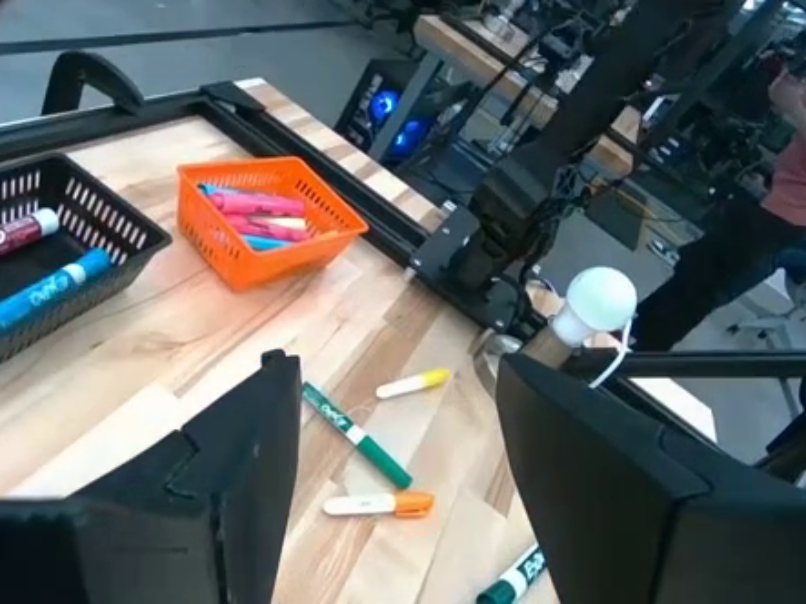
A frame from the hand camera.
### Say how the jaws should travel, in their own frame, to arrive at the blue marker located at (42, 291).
left: 8.2 in, down: 3.1 in and forward: 9.9 in

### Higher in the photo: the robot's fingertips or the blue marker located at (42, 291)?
the blue marker located at (42, 291)

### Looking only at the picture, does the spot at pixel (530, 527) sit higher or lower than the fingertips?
lower

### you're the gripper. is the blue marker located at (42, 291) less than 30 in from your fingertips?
yes

